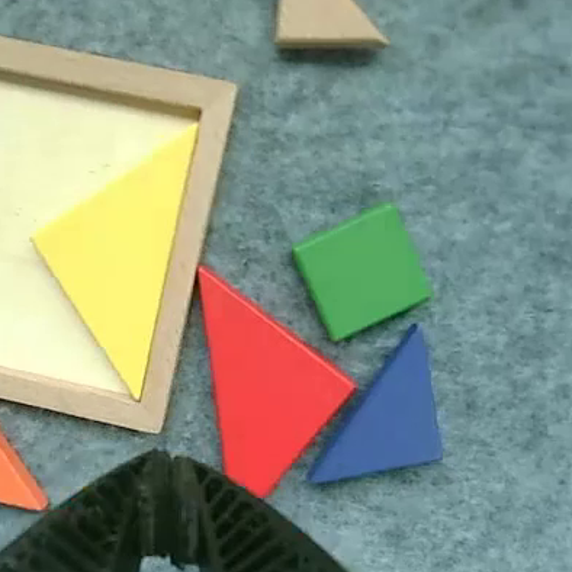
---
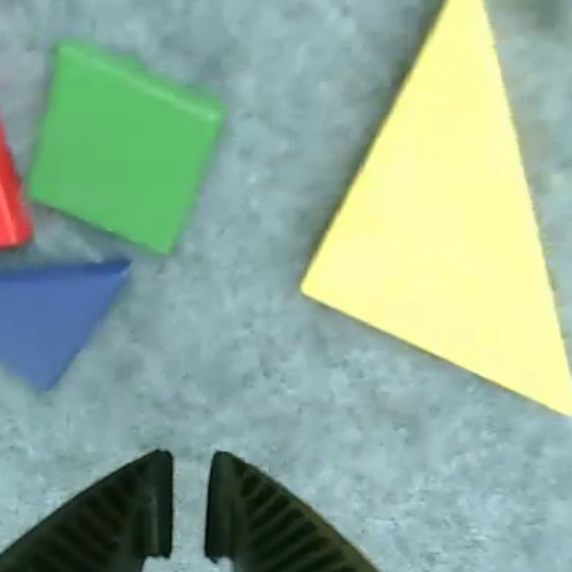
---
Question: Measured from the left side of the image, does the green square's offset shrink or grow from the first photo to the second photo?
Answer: Shrink

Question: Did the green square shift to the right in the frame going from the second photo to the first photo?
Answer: Yes

